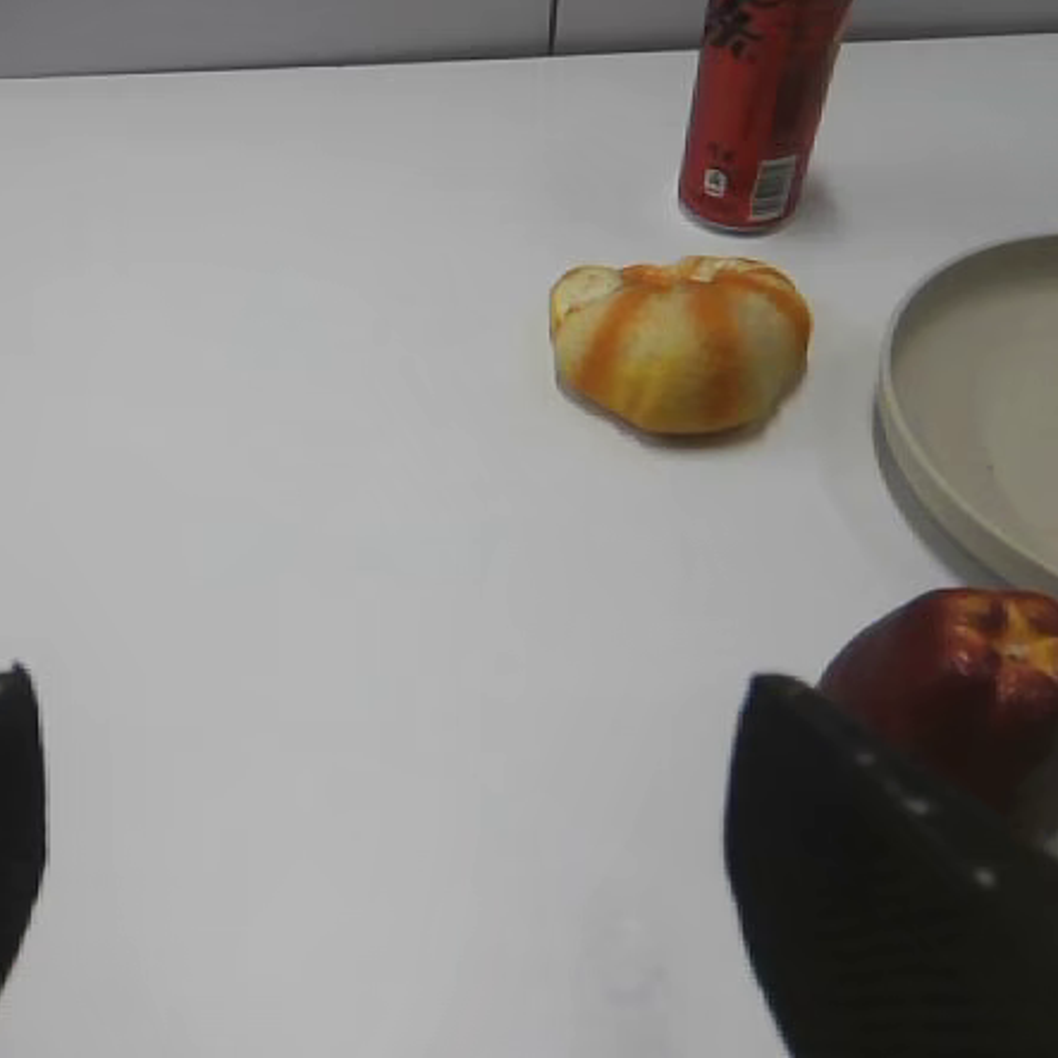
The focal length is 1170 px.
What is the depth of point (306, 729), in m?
0.389
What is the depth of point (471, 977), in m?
0.334
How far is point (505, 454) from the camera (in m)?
0.474
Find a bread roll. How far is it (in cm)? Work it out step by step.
Position in the image: (684, 342)
Edges: (552, 347), (808, 347)
Apparent size = 808 - 552 = 256 px
Physical size ≈ 10.0 cm
Depth = focal length · physical size / apparent size = 1170 · 10.0 / 256 = 45.7 cm
